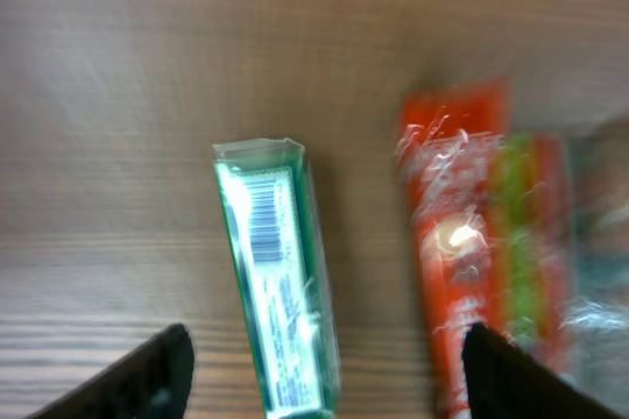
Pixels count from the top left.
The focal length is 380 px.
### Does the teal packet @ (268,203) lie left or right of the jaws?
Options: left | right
left

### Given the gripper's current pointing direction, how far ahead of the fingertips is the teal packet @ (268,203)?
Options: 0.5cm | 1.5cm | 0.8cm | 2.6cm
2.6cm

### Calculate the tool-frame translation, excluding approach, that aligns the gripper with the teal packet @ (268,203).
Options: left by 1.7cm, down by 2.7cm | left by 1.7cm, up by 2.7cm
left by 1.7cm, up by 2.7cm

